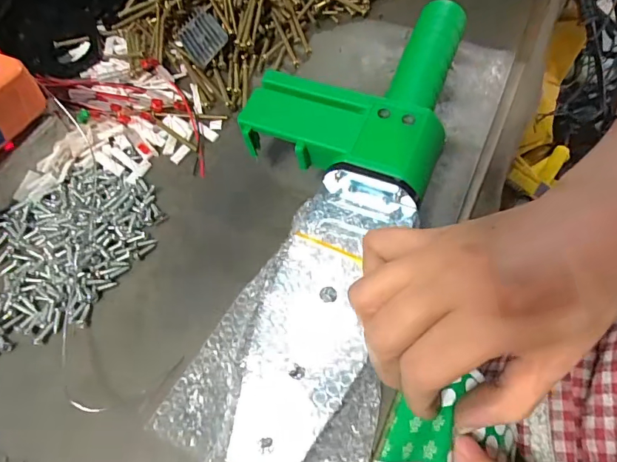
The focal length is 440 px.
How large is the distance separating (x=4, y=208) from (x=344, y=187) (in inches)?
8.73

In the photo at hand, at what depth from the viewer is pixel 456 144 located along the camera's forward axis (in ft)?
0.980

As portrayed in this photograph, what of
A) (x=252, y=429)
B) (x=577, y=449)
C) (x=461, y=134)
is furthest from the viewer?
(x=461, y=134)

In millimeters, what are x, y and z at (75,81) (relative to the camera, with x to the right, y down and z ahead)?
(-185, -118, 354)

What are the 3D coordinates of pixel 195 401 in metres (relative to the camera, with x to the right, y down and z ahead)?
(-0.053, 0.080, 0.207)

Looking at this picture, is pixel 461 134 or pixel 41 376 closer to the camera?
pixel 41 376

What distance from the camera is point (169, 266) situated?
0.267 metres

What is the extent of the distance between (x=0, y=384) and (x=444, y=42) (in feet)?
1.079

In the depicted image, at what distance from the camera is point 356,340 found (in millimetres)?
216

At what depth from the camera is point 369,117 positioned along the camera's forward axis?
0.827 feet

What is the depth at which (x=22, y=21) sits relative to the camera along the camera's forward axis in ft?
1.358

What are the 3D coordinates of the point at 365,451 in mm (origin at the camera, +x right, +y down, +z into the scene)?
(26, 101, 199)

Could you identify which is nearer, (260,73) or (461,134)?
(461,134)

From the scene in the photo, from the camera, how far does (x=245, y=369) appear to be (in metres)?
0.213

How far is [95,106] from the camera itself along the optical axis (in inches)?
12.87

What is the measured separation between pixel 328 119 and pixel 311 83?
0.094 feet

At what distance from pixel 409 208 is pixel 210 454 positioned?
0.516ft

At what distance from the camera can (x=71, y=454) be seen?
21.3cm

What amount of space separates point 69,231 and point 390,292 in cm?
20.5

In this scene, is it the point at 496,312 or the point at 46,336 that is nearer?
the point at 496,312

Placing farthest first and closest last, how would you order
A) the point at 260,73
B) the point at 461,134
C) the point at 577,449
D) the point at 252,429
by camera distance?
1. the point at 260,73
2. the point at 461,134
3. the point at 577,449
4. the point at 252,429

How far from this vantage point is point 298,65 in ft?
1.160

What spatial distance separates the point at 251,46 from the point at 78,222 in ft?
0.617
